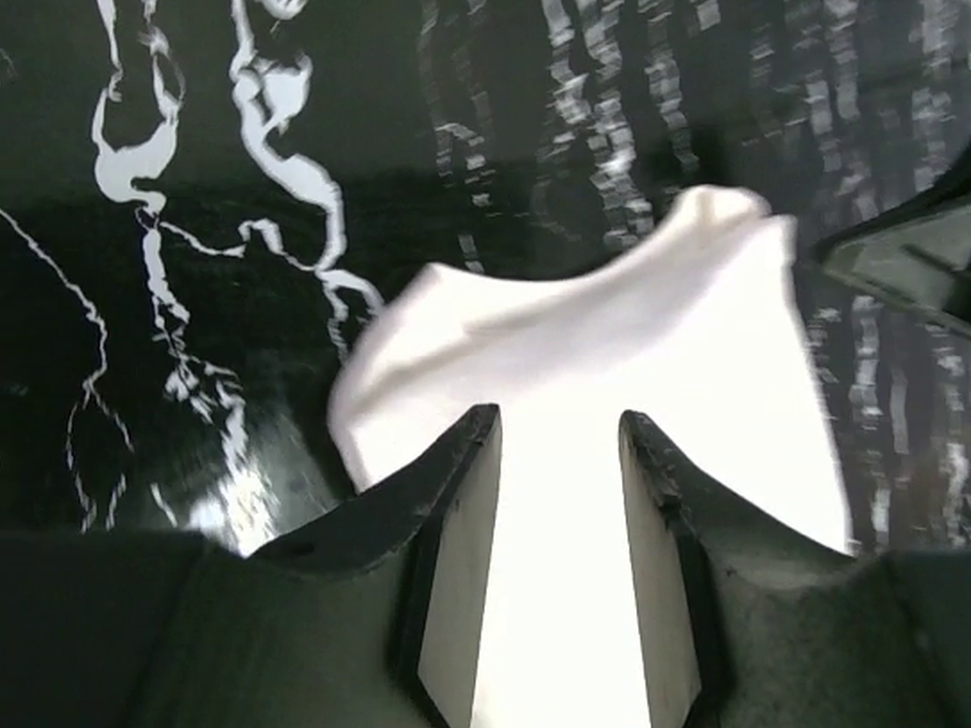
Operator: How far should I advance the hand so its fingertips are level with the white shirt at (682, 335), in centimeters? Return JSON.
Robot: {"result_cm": 10.2}
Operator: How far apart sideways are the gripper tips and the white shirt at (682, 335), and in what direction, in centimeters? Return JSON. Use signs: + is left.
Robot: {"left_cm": -4.8}
